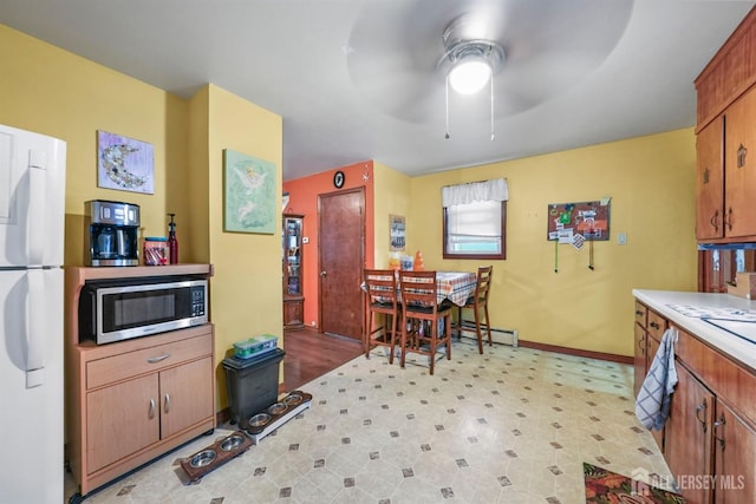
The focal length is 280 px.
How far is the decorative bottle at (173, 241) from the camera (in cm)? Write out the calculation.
Opposite edges: (171, 212), (174, 264)
Real size ≈ 35.5 cm
Apparent size = √((174 - 171)² + (264 - 212)²) = 52 px
Distance = focal length × real size / apparent size = 280 × 35.5 / 52 = 191.2 cm
